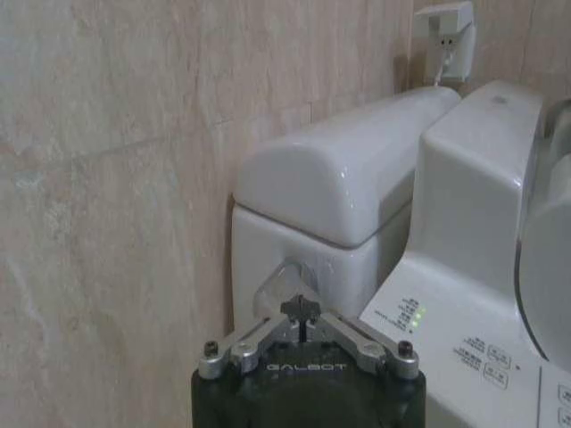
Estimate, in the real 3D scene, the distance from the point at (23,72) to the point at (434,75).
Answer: around 78.9 centimetres
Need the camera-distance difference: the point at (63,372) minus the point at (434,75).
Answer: around -47.3 centimetres
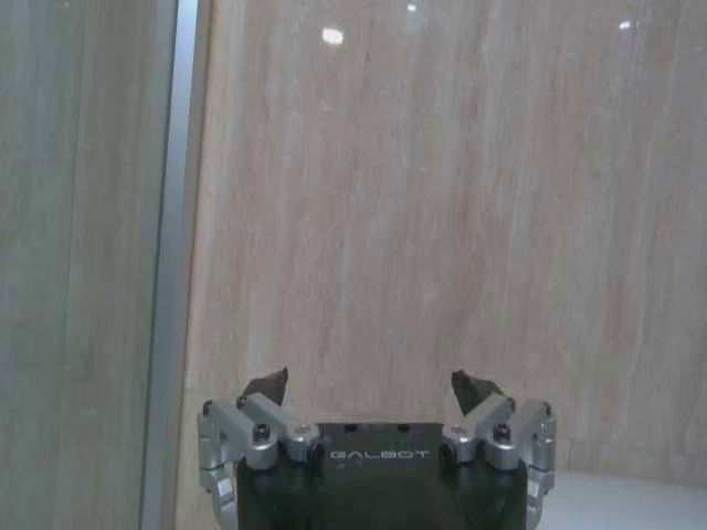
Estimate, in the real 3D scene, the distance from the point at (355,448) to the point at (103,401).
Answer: around 42.4 centimetres
